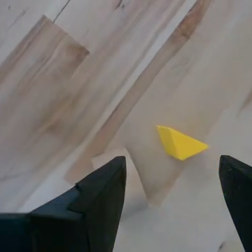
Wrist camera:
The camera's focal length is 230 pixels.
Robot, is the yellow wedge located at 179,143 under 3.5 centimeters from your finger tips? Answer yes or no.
No
